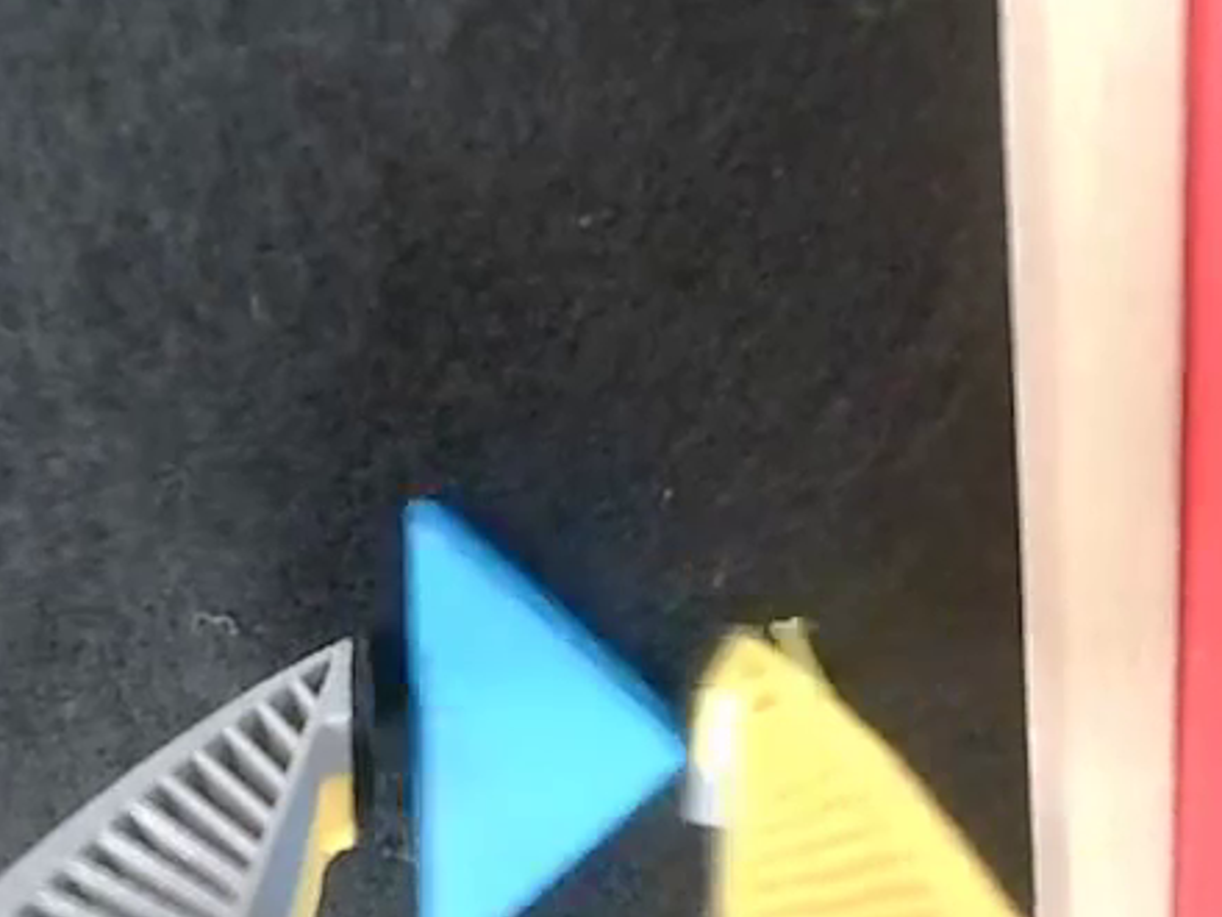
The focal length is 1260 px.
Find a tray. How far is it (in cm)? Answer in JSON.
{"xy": [1078, 398], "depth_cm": 10.4}
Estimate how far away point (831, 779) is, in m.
0.102
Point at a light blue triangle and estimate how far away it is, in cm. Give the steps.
Location: (517, 732)
Edge pixels: (406, 737), (678, 730)
Size in pixels = sqrt((678 - 406)**2 + (737 - 730)**2) = 272 px
Real size ~ 2.5 cm
Distance = focal length * real size / size in pixels = 1260 * 2.5 / 272 = 11.6 cm
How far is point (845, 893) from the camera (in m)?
0.091
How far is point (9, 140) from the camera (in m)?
0.104
